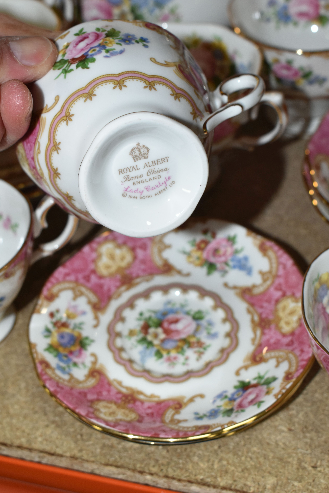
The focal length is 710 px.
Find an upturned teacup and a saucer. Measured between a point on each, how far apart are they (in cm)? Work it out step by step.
Upturned teacup: pixel (128, 126), depth ~ 26.5 cm
Saucer: pixel (173, 332), depth ~ 33.9 cm
Difference across the image ~ 8.8 cm
Depth difference = 33.9 - 26.5 = 7.4 cm
Total distance = sqrt(difference across the image**2 + depth difference**2) = sqrt(8.8**2 + 7.4**2) = 11.5 cm
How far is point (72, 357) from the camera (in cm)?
32.7
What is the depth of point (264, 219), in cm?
38.9
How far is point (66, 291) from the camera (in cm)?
34.7
